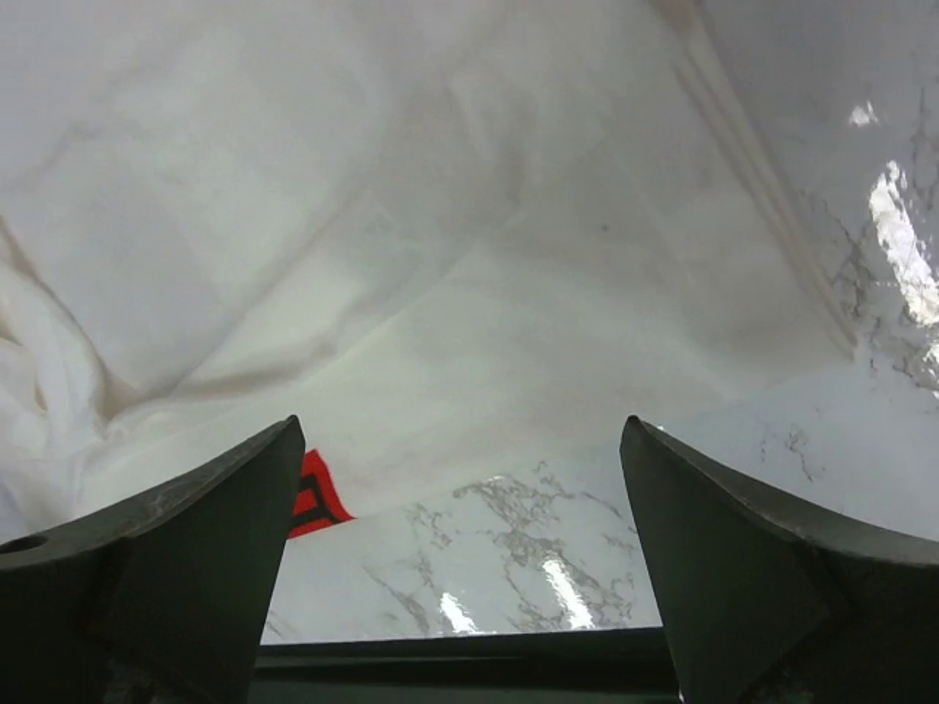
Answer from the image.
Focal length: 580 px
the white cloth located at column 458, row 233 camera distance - 20 centimetres.
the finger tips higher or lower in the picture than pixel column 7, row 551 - Higher.
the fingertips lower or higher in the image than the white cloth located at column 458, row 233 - Lower.
